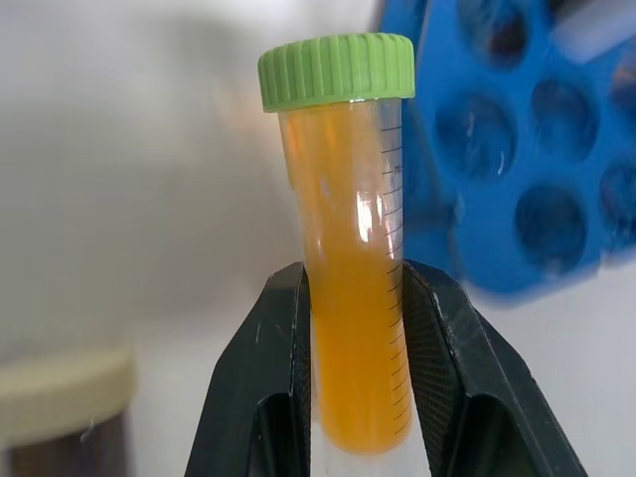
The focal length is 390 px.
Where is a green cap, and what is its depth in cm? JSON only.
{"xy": [336, 69], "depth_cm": 7.2}
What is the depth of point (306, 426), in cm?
6.6
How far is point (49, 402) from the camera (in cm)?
9.1
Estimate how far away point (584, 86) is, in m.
0.132
